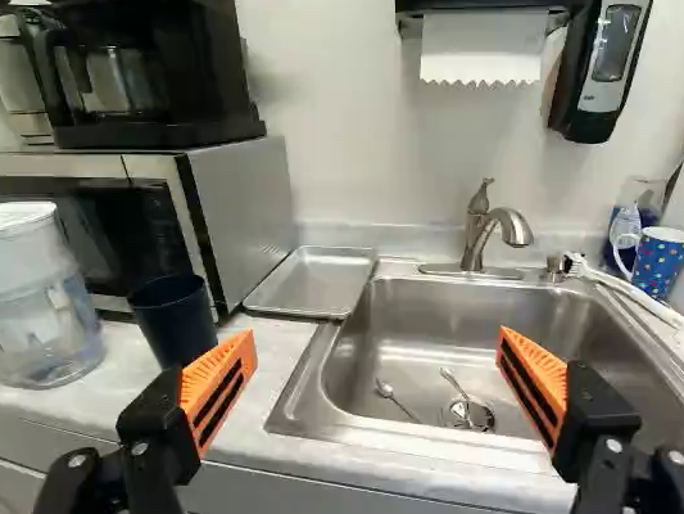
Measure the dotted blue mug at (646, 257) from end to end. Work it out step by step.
Real span ≈ 12.7 cm
Endpoints: (633, 283), (663, 228)
Apparent span = √((663 - 633)² + (283 - 228)²) = 63 px
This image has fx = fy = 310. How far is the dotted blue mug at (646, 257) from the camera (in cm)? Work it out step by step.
Distance = focal length × real span / apparent span = 310 × 12.7 / 63 = 62.5 cm
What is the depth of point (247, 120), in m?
0.634
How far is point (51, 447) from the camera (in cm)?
45.3
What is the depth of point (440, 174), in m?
0.791
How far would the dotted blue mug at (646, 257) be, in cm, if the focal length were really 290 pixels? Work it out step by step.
Distance = focal length × real span / apparent span = 290 × 12.7 / 63 = 58.5 cm
